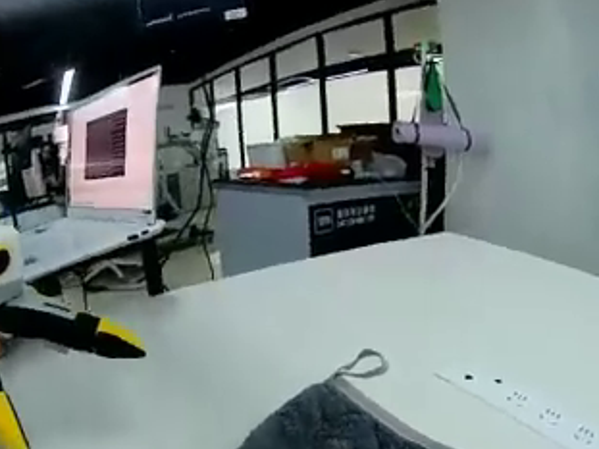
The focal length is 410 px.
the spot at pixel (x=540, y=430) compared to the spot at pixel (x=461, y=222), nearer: the spot at pixel (x=540, y=430)
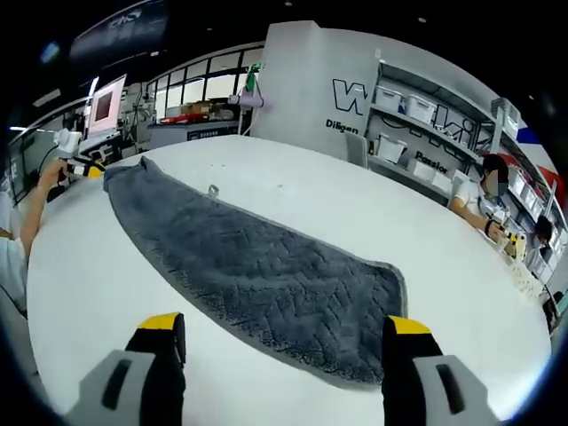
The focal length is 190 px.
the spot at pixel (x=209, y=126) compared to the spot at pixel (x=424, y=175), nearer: the spot at pixel (x=424, y=175)
